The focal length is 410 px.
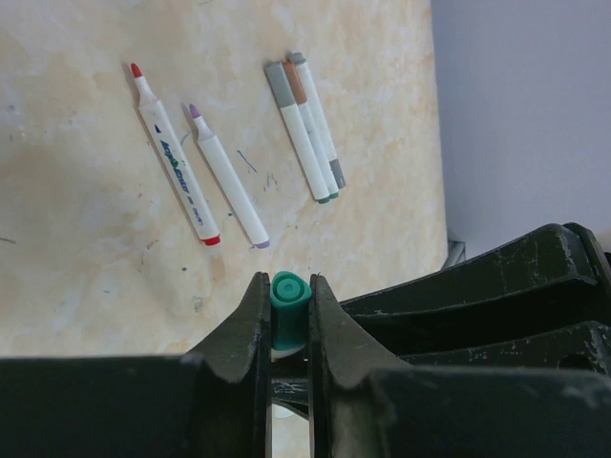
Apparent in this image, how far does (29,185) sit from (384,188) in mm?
355

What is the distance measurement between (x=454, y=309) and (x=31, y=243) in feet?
0.586

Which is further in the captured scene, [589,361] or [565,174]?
[565,174]

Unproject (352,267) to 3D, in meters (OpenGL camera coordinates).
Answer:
(0.048, -0.040, -0.427)

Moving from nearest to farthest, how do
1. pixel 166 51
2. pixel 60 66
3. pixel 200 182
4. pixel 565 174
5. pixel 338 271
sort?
pixel 60 66 < pixel 166 51 < pixel 200 182 < pixel 338 271 < pixel 565 174

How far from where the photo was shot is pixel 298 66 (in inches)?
11.89

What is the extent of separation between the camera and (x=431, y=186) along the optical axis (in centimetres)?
58.3

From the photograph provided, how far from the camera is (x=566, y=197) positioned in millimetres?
612

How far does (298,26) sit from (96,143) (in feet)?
0.610

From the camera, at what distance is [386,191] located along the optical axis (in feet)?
1.540

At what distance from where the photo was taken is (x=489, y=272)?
137 mm

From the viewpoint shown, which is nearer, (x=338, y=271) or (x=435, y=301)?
(x=435, y=301)

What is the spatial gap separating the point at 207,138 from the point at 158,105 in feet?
0.129

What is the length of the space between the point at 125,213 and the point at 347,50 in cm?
25.4

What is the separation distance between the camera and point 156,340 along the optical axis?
0.241m

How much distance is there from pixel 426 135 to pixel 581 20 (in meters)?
0.217

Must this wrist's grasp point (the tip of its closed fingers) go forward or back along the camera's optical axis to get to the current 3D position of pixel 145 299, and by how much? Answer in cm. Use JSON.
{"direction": "forward", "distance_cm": 8.3}

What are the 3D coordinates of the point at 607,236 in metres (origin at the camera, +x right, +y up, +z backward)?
(0.099, -0.002, -0.137)

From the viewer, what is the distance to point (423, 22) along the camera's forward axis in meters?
0.496

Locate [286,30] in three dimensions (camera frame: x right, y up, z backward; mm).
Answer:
(-14, 146, -301)

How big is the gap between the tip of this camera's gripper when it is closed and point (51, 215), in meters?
0.121

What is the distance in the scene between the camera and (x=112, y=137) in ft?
0.672

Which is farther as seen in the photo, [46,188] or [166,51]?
[166,51]

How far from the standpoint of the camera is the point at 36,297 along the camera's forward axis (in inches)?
7.27

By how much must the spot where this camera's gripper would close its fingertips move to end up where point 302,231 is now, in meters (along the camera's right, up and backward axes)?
(0.002, 0.017, -0.198)

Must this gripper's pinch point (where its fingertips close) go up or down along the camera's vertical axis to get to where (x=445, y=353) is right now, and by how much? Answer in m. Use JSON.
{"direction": "down", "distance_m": 0.019}

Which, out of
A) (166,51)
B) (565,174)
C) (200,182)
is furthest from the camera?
(565,174)
